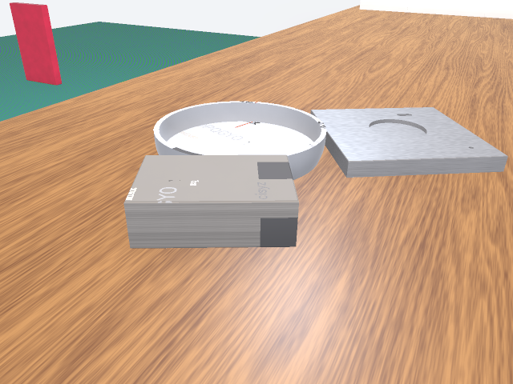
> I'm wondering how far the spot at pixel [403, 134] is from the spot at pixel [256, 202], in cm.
22
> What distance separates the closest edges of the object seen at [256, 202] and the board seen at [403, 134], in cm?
6
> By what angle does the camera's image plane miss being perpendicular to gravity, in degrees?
62
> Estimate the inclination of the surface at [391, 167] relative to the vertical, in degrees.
0
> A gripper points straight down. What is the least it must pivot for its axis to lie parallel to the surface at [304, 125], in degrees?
6
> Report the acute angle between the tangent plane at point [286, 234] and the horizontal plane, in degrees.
90
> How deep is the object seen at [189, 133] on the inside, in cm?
2
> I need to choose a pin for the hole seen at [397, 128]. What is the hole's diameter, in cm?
5
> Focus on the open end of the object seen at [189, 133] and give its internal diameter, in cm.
14
